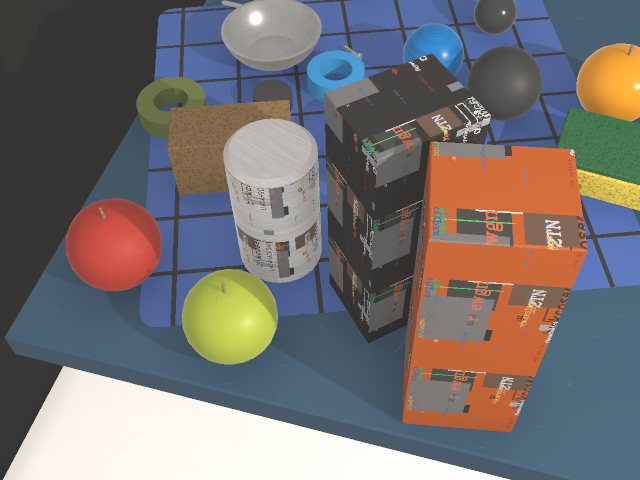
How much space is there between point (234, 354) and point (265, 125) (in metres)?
0.163

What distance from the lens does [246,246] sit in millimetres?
586

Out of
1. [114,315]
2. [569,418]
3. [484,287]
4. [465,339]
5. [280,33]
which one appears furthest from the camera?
[280,33]

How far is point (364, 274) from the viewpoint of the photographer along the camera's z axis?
20.42 inches

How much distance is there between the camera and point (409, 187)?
17.81 inches

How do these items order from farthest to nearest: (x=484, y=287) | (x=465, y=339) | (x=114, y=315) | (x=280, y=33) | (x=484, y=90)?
(x=280, y=33)
(x=484, y=90)
(x=114, y=315)
(x=465, y=339)
(x=484, y=287)

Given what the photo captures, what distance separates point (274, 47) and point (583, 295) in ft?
1.287

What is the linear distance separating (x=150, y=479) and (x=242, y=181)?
0.818m

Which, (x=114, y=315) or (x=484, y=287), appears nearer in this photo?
(x=484, y=287)

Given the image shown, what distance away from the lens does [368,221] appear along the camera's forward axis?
0.470 metres

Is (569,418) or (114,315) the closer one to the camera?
(569,418)

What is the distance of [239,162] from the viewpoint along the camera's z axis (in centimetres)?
52.7

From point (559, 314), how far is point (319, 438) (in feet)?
2.870

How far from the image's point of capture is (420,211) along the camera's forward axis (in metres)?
0.477

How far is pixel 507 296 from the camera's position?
40.2cm

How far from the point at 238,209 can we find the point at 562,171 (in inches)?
9.54

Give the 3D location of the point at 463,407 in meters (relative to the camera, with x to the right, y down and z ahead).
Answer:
(0.095, 0.111, 0.510)

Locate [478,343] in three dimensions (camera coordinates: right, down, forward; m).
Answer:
(0.091, 0.059, 0.442)

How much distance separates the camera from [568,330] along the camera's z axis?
58.1 cm

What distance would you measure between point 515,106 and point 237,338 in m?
0.329

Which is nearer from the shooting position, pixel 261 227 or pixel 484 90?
pixel 261 227

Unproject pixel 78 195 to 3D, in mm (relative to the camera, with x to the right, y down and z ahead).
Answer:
(-392, -72, 1253)

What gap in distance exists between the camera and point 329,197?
0.523 meters
